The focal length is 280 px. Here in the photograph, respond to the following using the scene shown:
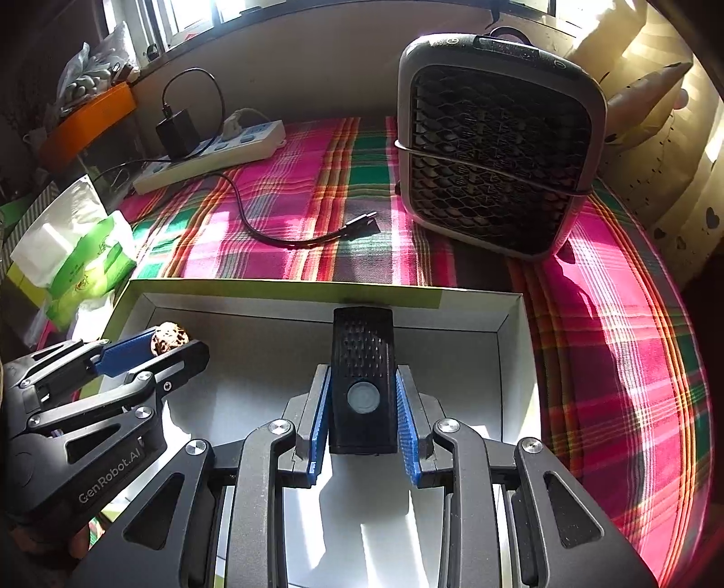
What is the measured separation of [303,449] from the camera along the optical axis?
0.07 metres

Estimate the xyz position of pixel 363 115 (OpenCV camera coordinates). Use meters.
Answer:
(0.006, -0.278, 0.344)

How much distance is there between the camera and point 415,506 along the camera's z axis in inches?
3.78

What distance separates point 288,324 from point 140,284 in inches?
4.47

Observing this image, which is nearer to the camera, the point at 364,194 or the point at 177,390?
the point at 177,390

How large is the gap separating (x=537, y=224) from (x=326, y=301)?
12.3cm

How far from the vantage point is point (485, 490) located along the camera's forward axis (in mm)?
51

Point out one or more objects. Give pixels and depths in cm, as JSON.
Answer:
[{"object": "walnut", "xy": [169, 339], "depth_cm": 12.7}, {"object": "box", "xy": [281, 285], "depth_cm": 12.9}, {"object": "small grey fan heater", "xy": [493, 140], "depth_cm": 10.9}, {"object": "round button", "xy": [364, 399], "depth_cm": 10.3}]

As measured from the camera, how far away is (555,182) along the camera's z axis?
10.5 centimetres

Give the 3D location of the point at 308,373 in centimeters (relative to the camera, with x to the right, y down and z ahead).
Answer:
(-2.6, 3.5, 13.6)

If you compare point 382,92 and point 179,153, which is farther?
point 382,92

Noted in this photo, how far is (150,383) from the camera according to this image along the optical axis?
0.297 ft

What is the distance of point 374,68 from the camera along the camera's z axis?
0.31m

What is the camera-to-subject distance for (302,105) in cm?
37.1

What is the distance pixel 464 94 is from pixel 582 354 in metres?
0.15

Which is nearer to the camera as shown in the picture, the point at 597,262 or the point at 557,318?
the point at 557,318

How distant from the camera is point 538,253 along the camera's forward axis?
14.2 cm

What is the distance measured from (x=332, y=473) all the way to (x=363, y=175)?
23.4 cm
